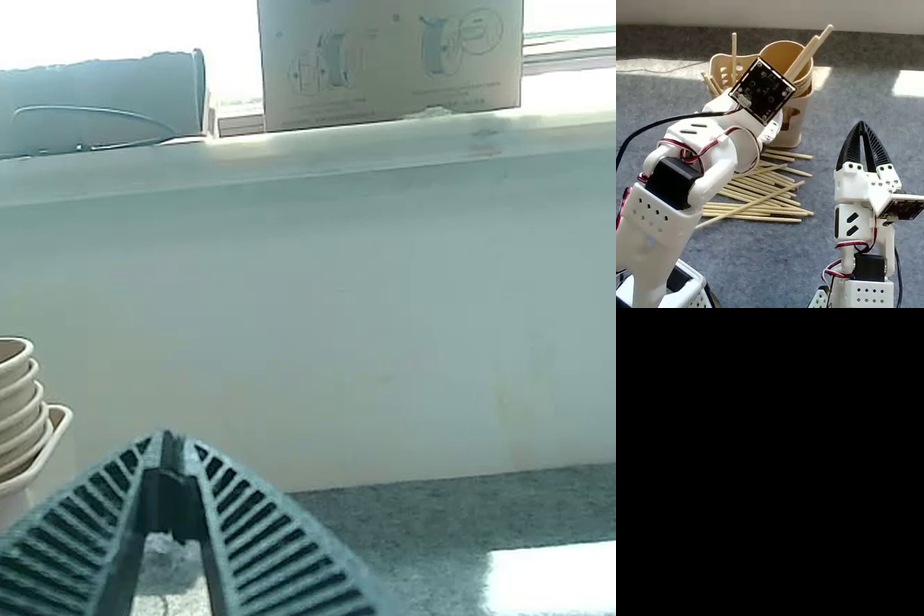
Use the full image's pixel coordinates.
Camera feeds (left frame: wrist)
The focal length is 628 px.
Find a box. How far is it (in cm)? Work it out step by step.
Pixel: (388, 54)
Edges: (261, 60), (522, 60)
Span in pixels = 522 - 261 = 261 px
True span ~ 18.8 cm
Depth = focal length * true span / span in pixels = 628 * 18.8 / 261 = 45.2 cm
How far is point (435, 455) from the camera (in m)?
0.50
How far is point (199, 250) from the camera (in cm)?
46.7
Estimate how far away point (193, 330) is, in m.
0.48
